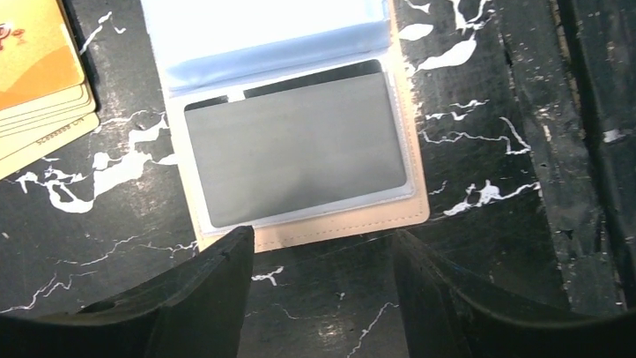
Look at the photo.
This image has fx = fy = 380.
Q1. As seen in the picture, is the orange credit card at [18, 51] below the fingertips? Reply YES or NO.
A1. NO

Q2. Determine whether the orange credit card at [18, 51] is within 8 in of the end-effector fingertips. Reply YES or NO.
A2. YES

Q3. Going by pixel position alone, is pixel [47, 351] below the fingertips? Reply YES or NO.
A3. YES

